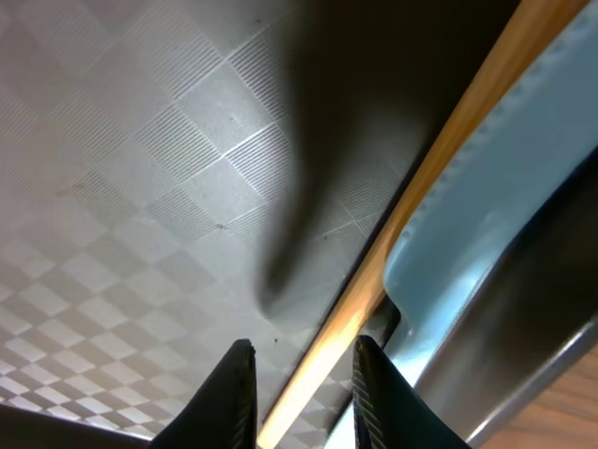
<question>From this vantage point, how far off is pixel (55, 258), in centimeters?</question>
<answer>roughly 10.8 cm</answer>
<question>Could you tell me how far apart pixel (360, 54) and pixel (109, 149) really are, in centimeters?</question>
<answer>roughly 5.3 cm</answer>
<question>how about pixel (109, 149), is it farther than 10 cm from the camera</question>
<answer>no</answer>
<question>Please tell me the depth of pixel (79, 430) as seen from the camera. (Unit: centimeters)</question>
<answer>roughly 18.8 cm</answer>
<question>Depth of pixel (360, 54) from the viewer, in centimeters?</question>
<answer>roughly 6.1 cm</answer>
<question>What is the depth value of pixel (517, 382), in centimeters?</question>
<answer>roughly 8.5 cm</answer>
